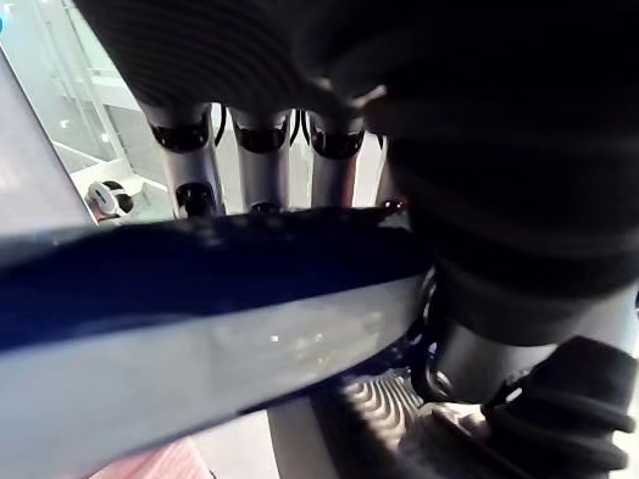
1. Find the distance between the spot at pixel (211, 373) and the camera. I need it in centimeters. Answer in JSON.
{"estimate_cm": 5.9}
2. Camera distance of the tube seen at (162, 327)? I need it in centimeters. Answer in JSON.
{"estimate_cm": 5.1}
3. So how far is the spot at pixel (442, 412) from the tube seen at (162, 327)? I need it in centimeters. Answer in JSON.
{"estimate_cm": 7.5}
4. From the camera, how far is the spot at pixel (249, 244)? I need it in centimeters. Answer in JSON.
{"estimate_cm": 6.1}
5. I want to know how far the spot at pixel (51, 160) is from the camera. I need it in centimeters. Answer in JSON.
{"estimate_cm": 49.7}
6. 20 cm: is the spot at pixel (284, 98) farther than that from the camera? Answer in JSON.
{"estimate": false}
